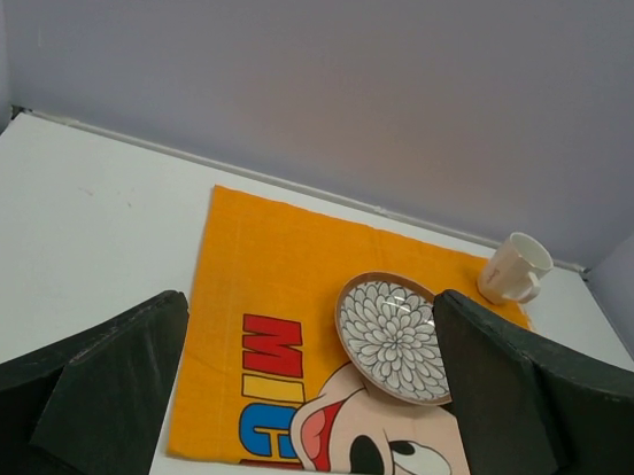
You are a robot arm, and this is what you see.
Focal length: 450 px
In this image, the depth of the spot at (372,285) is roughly 64.6 centimetres.
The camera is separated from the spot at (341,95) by 70.3 centimetres.
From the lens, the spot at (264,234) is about 66.5 centimetres away.
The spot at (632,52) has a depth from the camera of 67.3 centimetres.
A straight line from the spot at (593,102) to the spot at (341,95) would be 41.8 centimetres long.
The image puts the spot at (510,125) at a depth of 75.2 centimetres.
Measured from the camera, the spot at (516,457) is 8.6 centimetres away.
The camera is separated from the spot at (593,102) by 72.8 centimetres.
